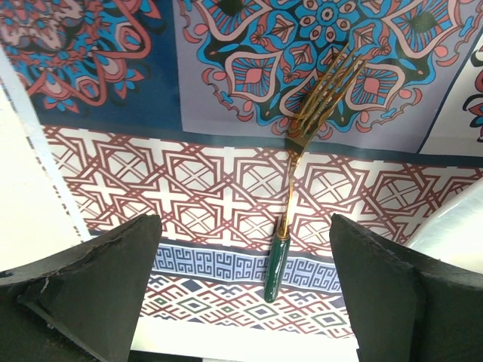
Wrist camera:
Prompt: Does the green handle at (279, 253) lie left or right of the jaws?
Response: right

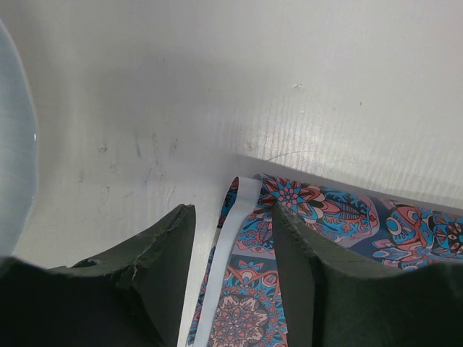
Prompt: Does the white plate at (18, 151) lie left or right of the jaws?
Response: left

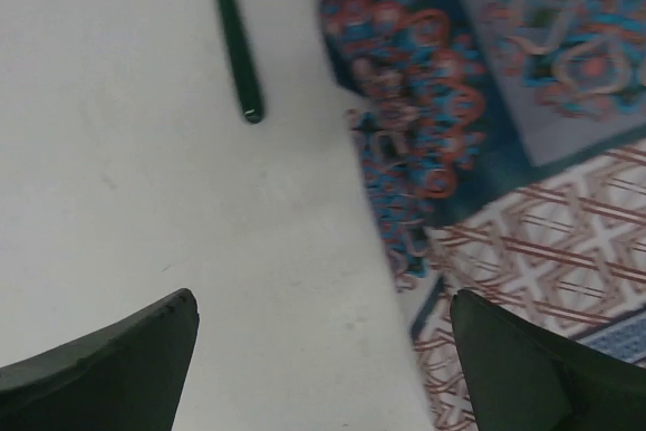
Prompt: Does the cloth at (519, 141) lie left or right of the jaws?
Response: right

